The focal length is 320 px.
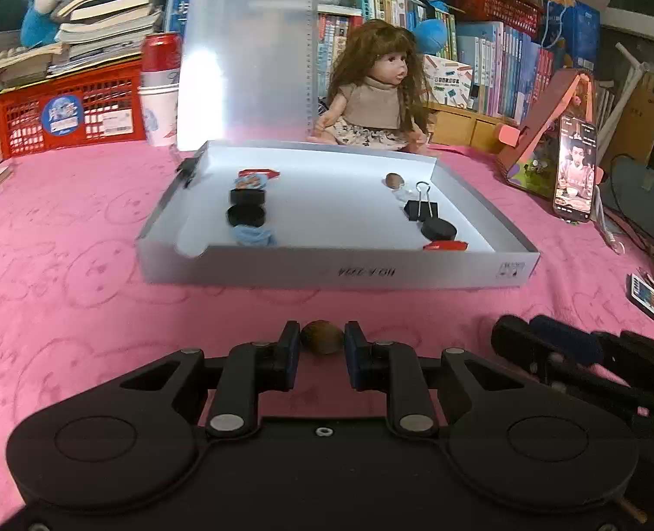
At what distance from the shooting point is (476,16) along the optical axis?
0.51m

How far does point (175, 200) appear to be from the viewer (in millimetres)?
252

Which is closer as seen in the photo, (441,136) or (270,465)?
(270,465)

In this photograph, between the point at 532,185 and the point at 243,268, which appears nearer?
the point at 243,268

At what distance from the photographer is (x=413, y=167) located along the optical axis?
16.15 inches

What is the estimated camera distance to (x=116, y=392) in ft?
0.20

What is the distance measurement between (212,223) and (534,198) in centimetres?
50.6

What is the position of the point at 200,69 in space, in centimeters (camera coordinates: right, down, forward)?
(-19.7, -30.3, 40.9)

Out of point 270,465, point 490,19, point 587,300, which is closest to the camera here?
point 270,465

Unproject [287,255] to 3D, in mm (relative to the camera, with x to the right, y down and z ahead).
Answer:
(-24, -6, 195)

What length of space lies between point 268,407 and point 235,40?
0.52 m

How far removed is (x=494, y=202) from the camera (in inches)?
16.25

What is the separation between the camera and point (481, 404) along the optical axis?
63 millimetres

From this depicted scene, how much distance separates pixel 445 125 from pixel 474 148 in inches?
3.49

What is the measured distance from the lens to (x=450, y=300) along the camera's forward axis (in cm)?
22.4

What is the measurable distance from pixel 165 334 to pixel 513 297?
25.9cm

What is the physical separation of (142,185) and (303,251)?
0.25 m

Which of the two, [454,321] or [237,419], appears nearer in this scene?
[237,419]

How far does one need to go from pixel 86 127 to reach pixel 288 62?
38.7 cm

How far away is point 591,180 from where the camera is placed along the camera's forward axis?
1.255 ft

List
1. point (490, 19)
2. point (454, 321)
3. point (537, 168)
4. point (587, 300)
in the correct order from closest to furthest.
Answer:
point (454, 321) → point (587, 300) → point (537, 168) → point (490, 19)

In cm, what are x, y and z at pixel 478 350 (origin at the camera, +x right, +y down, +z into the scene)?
(9.8, 5.6, 18.8)

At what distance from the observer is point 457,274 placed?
224 millimetres
